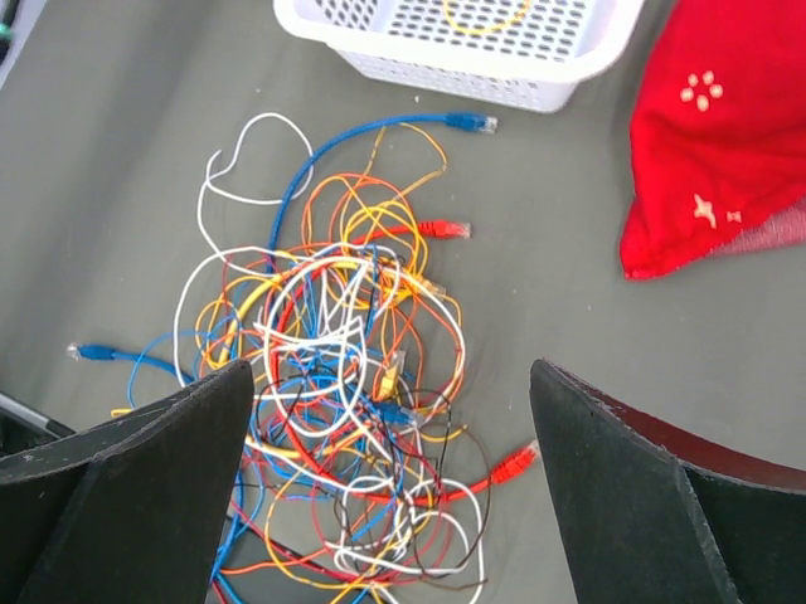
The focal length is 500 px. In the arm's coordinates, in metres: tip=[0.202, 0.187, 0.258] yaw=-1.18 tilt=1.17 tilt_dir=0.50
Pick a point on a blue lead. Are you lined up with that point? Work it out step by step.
Blue lead: at (364, 127)
Where the gripper would land if lowered vertically: (471, 420)
Offset right in the picture ≈ -0.086 m
Offset up in the picture ≈ 0.261 m
Picture right, in the arm's axes = (cos(yaw), sin(yaw)) = (cos(-1.18), sin(-1.18)) = (0.381, -0.925)
Picture up, in the arm's axes = (-sin(yaw), cos(yaw)) = (0.925, 0.381)
Move = offset right · picture right + offset up · picture up = -0.086 · (0.381, -0.925) + 0.261 · (0.925, 0.381) = (0.209, 0.179) m
Goal = tip + move = (0.202, 0.187) + (0.209, 0.179) = (0.411, 0.366) m
Distance to move = √(0.209² + 0.179²) = 0.275 m
Lined up (within 0.02 m)? 0.275 ≥ 0.02, so no
